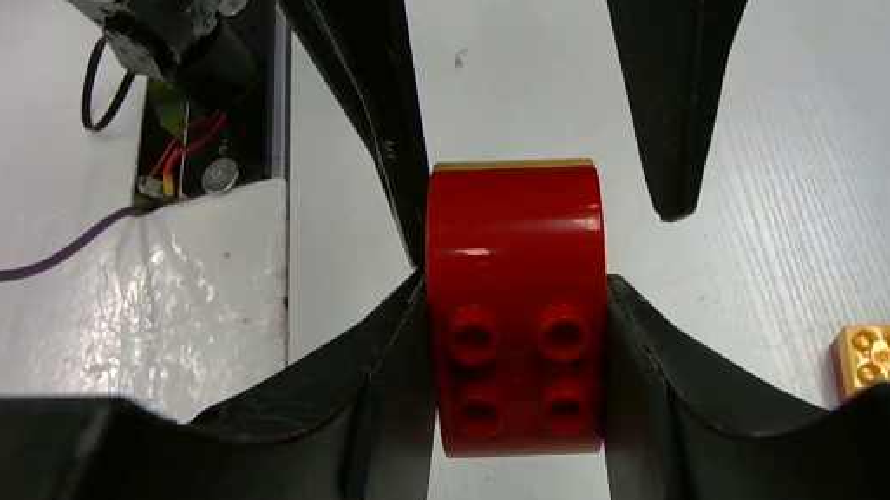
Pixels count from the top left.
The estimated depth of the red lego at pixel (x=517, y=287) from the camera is 123 millimeters.
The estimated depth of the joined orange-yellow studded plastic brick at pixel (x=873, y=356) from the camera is 328 millimeters.
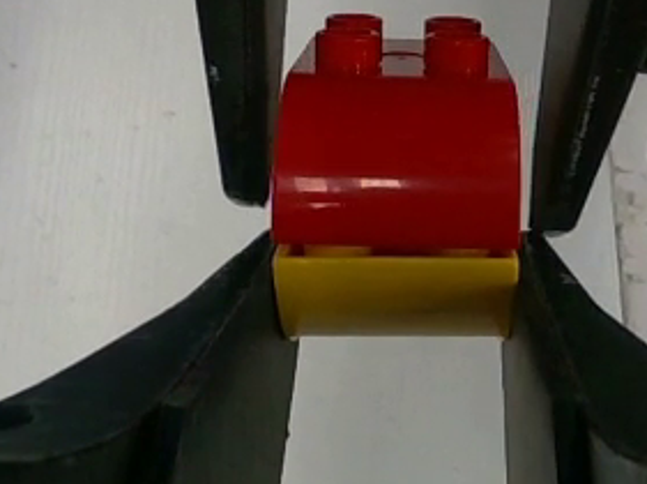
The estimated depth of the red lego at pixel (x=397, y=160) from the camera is 117 millimeters.
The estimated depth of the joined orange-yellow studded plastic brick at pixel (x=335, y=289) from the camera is 118 millimeters.
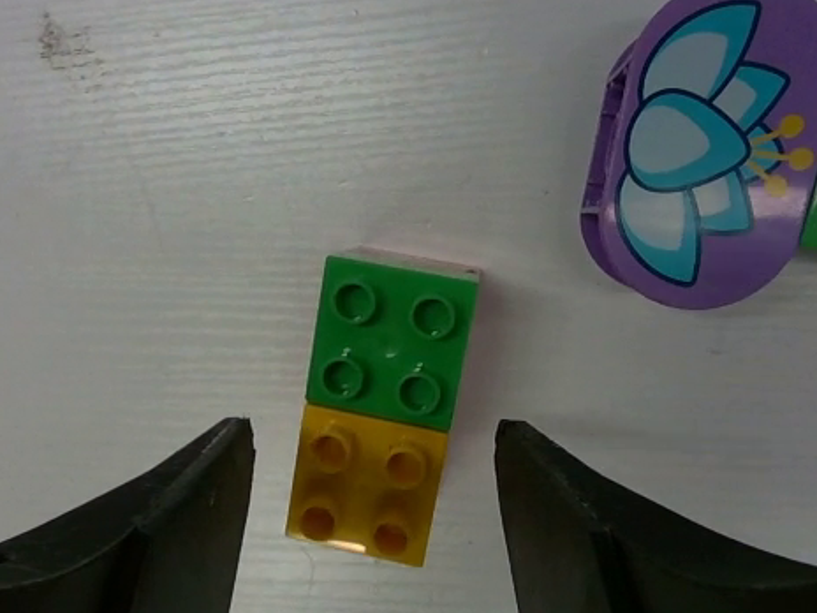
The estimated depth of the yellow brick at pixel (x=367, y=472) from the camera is 147 millimeters.
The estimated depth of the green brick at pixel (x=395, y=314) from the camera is 140 millimeters.
